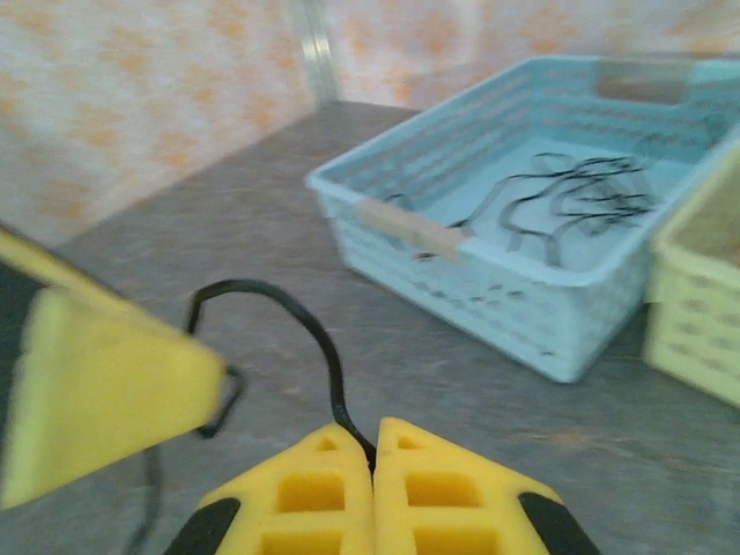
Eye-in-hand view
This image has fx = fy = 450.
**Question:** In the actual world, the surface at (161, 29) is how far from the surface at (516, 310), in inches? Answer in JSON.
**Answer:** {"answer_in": 21.7}

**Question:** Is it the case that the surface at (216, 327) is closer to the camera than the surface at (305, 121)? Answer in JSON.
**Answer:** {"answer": true}

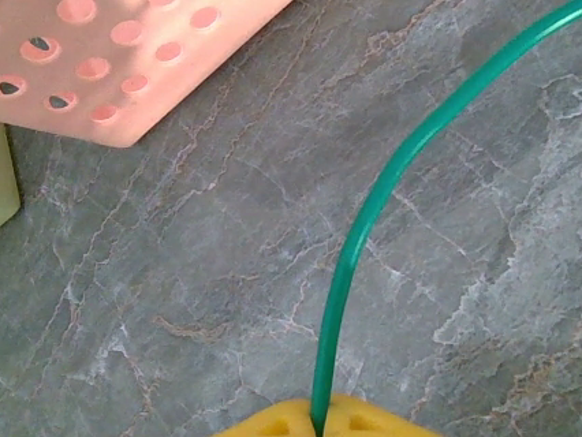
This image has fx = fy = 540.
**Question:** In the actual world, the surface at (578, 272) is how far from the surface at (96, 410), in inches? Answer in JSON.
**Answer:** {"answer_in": 6.4}

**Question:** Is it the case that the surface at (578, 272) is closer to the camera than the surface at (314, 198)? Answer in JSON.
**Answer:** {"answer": true}

